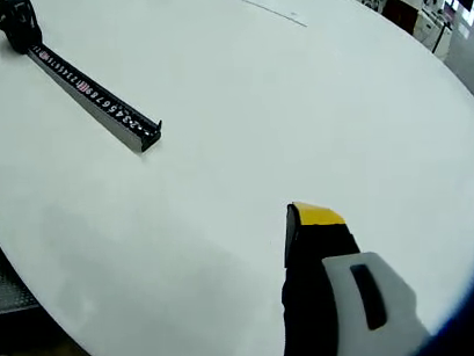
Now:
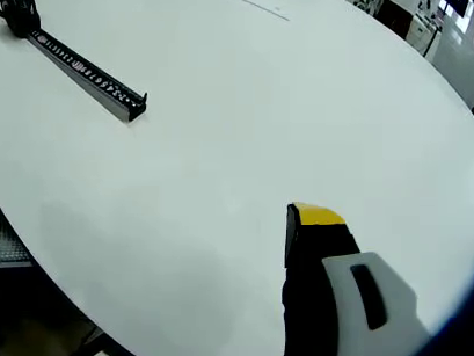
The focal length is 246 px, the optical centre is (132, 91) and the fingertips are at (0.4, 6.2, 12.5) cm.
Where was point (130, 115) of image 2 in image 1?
[143, 145]
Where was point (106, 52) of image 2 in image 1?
[113, 71]
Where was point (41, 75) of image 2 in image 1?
[43, 96]
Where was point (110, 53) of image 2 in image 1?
[117, 71]
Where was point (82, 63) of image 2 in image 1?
[88, 83]
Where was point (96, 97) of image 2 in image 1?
[104, 124]
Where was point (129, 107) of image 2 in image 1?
[141, 136]
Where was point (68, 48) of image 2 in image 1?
[72, 66]
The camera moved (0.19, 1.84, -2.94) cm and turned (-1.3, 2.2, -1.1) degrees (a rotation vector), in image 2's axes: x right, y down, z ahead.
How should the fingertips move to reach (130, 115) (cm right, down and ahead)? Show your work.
Same point in image 1: (143, 145)
Lens distortion: small
Without the rotation = (143, 145) rotated by (1.3, -2.2, 1.1) degrees = (133, 139)
Disparity in y = 139 - 115 = 24 px
Pixels from centre = 139 - 91 = 48 px
Depth = (focal length × move down - pixels from centre × move ahead) / disparity = (246 × 1.84 - 48 × (-2.94)) / 24 = (452.64 - (-141.12)) / 24 = 593.76 / 24 = 24.7 cm
Right of the camera = (x - centre x) × depth / focal length = (130 - 132) × 24.7 / 246 = -0.2 cm
Down from the camera = (y - centre y) × depth / focal length = (115 - 91) × 24.7 / 246 = 2.4 cm
From the fingertips = (right, down, depth) - fingertips = (-0.2, 2.4, 24.7) - (0.4, 6.2, 12.5) = (-0.6, -3.8, 12.2) cm
Would the fingertips close on that exact spot? no
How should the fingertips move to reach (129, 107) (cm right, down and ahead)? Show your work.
Same point in image 1: (141, 136)
Lens distortion: small
Without the rotation = (141, 136) rotated by (1.3, -2.2, 1.1) degrees = (131, 130)
Disparity in y = 130 - 107 = 23 px
Pixels from centre = 130 - 91 = 39 px
Depth = (focal length × move down - pixels from centre × move ahead) / disparity = (246 × 1.84 - 39 × (-2.94)) / 23 = (452.64 - (-114.66)) / 23 = 567.3 / 23 = 24.7 cm
Right of the camera = (x - centre x) × depth / focal length = (129 - 132) × 24.7 / 246 = -0.3 cm
Down from the camera = (y - centre y) × depth / focal length = (107 - 91) × 24.7 / 246 = 1.6 cm
From the fingertips = (right, down, depth) - fingertips = (-0.3, 1.6, 24.7) - (0.4, 6.2, 12.5) = (-0.7, -4.6, 12.2) cm
Would the fingertips close on that exact spot? no
